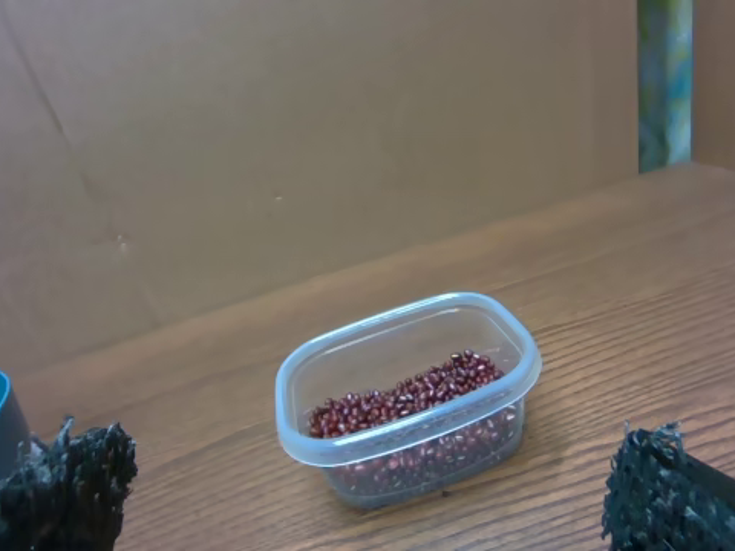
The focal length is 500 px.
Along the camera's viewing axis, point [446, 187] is 63.1 centimetres out.
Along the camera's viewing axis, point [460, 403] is 26.2 centimetres out.
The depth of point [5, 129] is 52.3 centimetres.
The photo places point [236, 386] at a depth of 47.0 centimetres.
